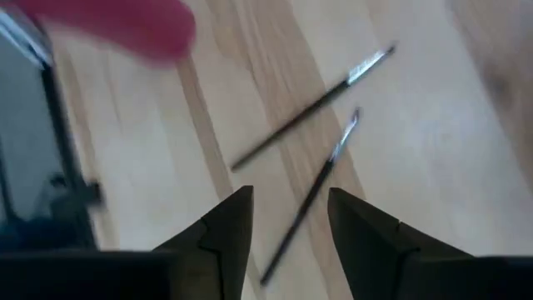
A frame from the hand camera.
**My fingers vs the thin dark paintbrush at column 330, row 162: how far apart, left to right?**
For the thin dark paintbrush at column 330, row 162: 0.032 meters right.

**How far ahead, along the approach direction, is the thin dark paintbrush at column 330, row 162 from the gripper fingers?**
0.074 meters in the pointing direction.

